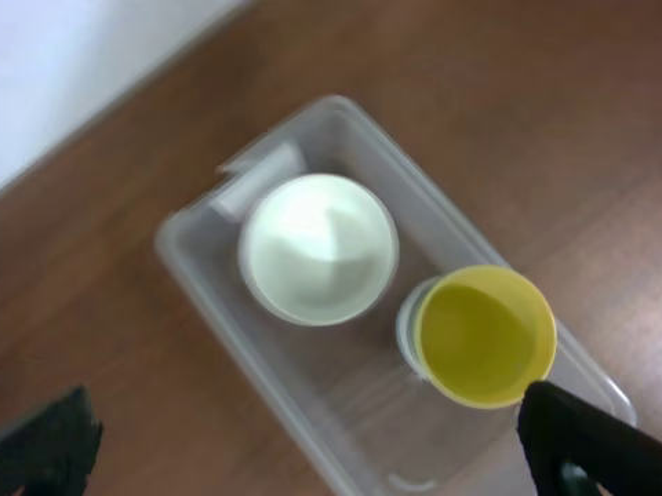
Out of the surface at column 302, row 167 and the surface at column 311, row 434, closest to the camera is the surface at column 311, row 434.
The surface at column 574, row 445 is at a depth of 8 centimeters.
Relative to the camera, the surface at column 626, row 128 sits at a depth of 43 centimeters.
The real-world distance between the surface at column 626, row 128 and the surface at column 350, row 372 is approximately 35 centimeters.
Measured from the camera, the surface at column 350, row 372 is 41 centimeters away.
